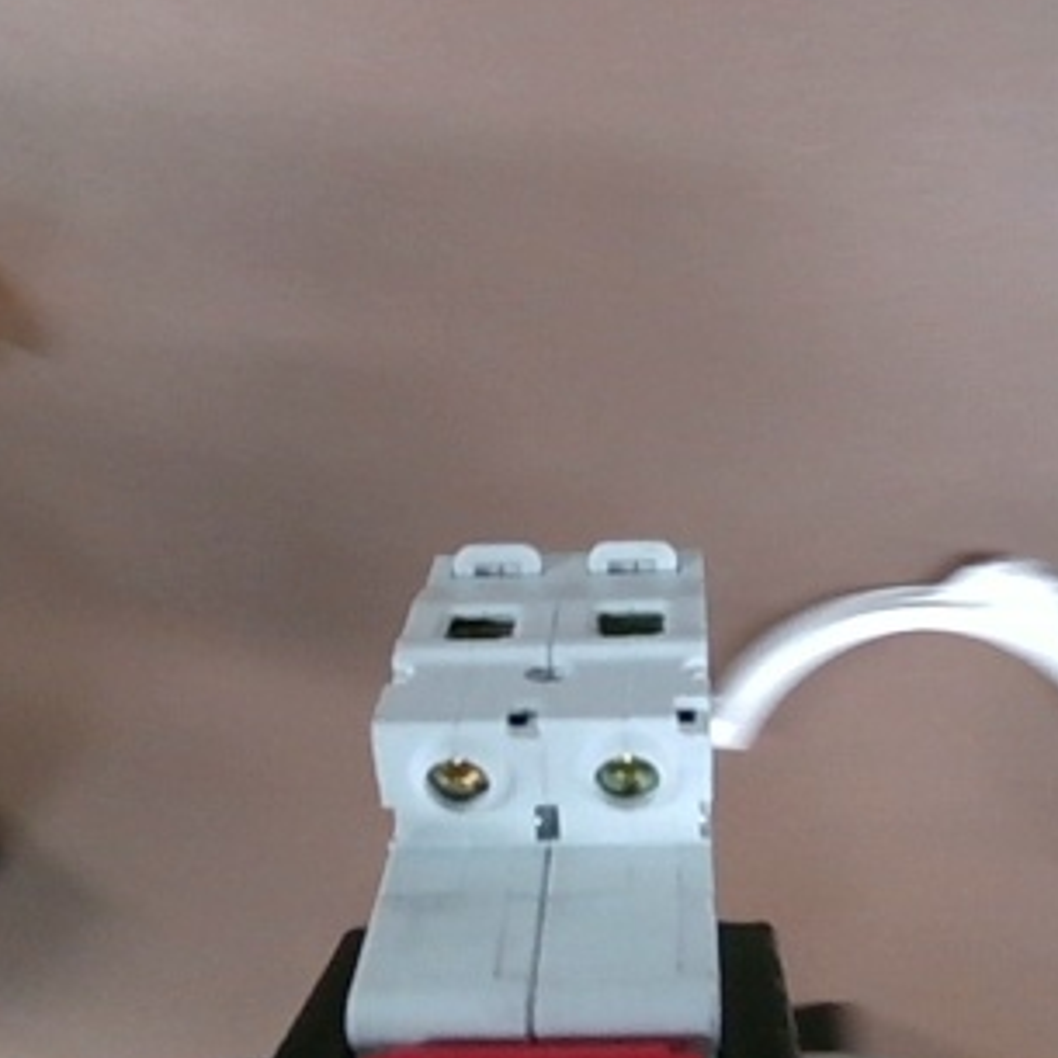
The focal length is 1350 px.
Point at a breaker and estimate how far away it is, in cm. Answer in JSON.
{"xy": [532, 1028], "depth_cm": 12.4}
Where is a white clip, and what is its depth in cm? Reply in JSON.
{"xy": [1018, 605], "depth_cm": 34.5}
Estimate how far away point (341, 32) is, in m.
0.345
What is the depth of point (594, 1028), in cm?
12.3
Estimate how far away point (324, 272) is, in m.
0.360
